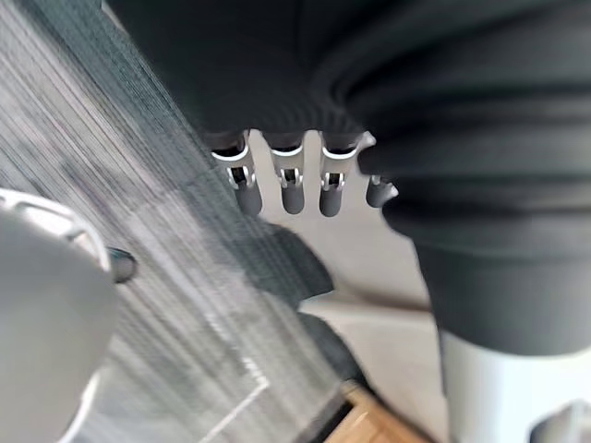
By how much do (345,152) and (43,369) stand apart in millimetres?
216

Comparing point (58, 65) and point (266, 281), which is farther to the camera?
point (266, 281)

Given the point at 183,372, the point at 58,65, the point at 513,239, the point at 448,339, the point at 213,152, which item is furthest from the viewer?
the point at 183,372

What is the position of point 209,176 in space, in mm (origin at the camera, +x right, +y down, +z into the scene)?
(-188, -107, 559)

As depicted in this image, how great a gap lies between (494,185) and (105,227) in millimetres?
585

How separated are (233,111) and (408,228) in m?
0.06

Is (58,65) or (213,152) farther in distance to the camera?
(58,65)

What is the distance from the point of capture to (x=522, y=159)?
4.7 cm

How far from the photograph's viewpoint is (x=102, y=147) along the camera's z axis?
480 mm

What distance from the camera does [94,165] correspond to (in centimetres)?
47.6

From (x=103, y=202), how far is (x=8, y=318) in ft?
1.30

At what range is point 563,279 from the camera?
0.172ft

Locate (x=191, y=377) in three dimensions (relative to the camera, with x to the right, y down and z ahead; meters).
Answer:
(-0.235, 0.309, 0.589)

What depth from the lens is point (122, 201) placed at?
1.637 ft

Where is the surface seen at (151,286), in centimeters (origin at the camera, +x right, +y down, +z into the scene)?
(-29.2, 10.9, 54.1)

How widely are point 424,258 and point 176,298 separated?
1.911 feet

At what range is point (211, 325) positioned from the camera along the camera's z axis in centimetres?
59.6

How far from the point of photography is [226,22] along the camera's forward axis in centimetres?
5.5

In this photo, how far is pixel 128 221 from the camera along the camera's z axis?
50.8 cm

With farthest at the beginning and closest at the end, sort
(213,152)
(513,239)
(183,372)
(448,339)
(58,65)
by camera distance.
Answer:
(183,372)
(58,65)
(213,152)
(448,339)
(513,239)

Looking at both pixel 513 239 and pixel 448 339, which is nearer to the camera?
pixel 513 239

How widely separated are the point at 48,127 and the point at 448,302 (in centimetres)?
60.9

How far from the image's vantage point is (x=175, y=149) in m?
0.53
